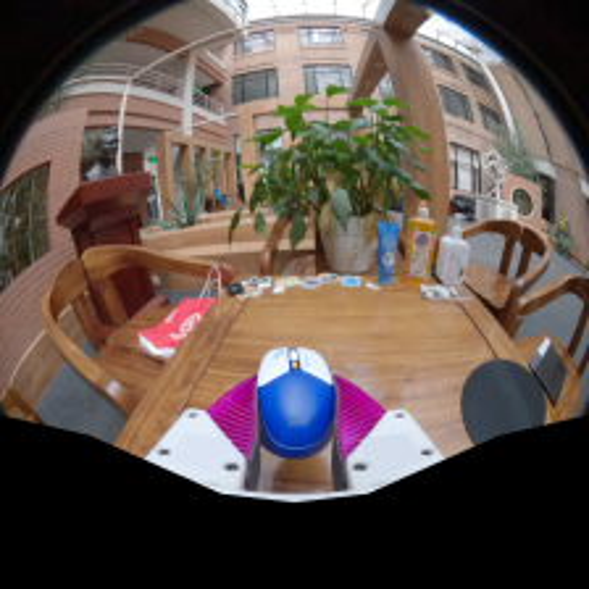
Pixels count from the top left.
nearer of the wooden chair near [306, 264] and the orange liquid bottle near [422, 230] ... the orange liquid bottle
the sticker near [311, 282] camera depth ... 61 cm
